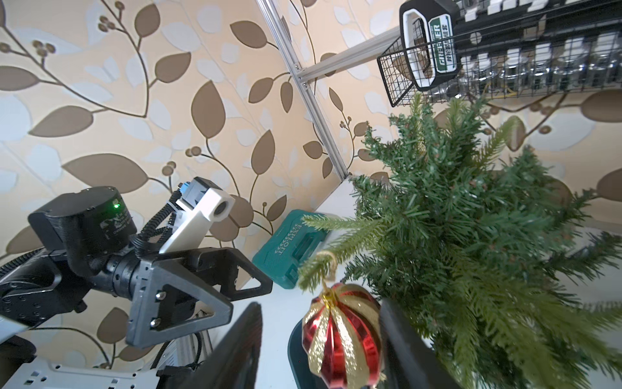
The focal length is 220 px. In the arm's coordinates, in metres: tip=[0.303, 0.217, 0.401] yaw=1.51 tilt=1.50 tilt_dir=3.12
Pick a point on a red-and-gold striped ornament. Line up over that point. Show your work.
Red-and-gold striped ornament: pixel (342, 333)
Going straight down, the gripper lands at: (370, 384)
Error right in the image ≈ -0.006 m
Error up in the image ≈ 0.019 m
Image right, in the arm's axes = (cos(yaw), sin(yaw)) = (cos(1.51), sin(1.51)) = (0.061, 0.998)
Image up, in the arm's axes = (-sin(yaw), cos(yaw)) = (-0.998, 0.061)
Move = error right × image right + error up × image up = -0.006 × (0.061, 0.998) + 0.019 × (-0.998, 0.061) = (-0.019, -0.005) m
New position = tip + move = (0.303, 0.217) + (-0.019, -0.005) = (0.284, 0.212) m
Distance to move = √((-0.019)² + (-0.005)²) = 0.01965 m
Lined up before moving (within 0.02 m)? 0.01965 < 0.02, so yes
